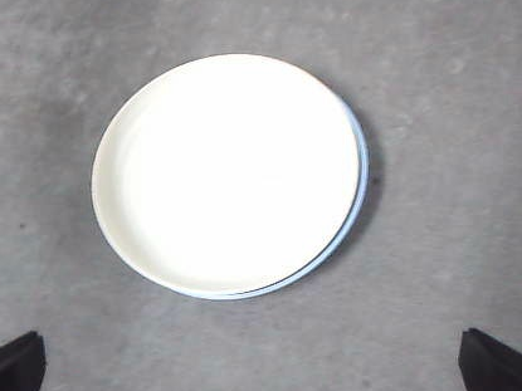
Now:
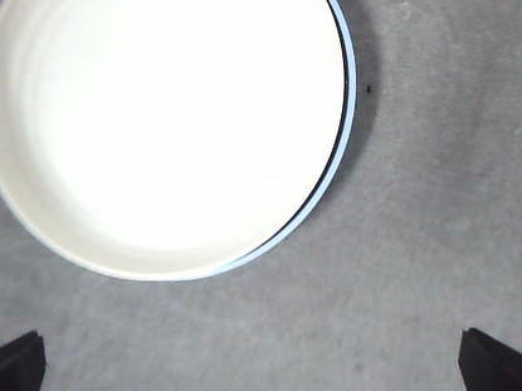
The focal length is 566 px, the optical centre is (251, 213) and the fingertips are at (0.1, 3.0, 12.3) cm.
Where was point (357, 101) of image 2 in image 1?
[366, 188]
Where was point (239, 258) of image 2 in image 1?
[272, 284]
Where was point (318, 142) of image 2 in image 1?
[337, 204]
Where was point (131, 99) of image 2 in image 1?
[200, 179]
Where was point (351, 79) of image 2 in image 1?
[363, 169]
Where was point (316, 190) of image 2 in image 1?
[334, 239]
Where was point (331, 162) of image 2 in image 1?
[347, 220]
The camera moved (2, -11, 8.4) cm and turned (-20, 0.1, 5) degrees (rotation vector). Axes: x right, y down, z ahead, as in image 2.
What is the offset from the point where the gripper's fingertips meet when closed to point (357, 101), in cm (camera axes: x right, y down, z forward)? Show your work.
Match in image 1: (366, 188)
Lens distortion: small
Without the rotation = (366, 188) rotated by (20, -0.1, -5) degrees = (363, -33)
Parallax in y = -33 - 101 = -134 px
Pixels from centre = -33 - 213 = -246 px
Depth = (focal length * move down - pixels from centre * move ahead) / parallax = (566 * (-11) - (-246) * 8.4) / (-134) = (-6226 - (-2066.4)) / (-134) = -4159.6 / (-134) = 31.0 cm
Right of the camera = (x - centre x) * depth / focal length = (357 - 251) * 31.0 / 566 = 5.8 cm
Down from the camera = (y - centre y) * depth / focal length = (101 - 213) * 31.0 / 566 = -6.1 cm
Offset = (right, down, depth) - fingertips = (5.8, -6.1, 31.0) - (0.1, 3.0, 12.3) = (5.7, -9.1, 18.7) cm
Between the fingers? no
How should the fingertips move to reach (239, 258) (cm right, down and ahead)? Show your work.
Match in image 1: (272, 284)
Lens distortion: small
Without the rotation = (272, 284) rotated by (20, -0.1, -5) degrees = (269, 82)
Parallax in y = 82 - 258 = -176 px
Pixels from centre = 82 - 213 = -131 px
Depth = (focal length * move down - pixels from centre * move ahead) / parallax = (566 * (-11) - (-131) * 8.4) / (-176) = (-6226 - (-1100.4)) / (-176) = -5125.6 / (-176) = 29.1 cm
Right of the camera = (x - centre x) * depth / focal length = (239 - 251) * 29.1 / 566 = -0.6 cm
Down from the camera = (y - centre y) * depth / focal length = (258 - 213) * 29.1 / 566 = 2.3 cm
Offset = (right, down, depth) - fingertips = (-0.6, 2.3, 29.1) - (0.1, 3.0, 12.3) = (-0.7, -0.7, 16.8) cm
Between the fingers? no
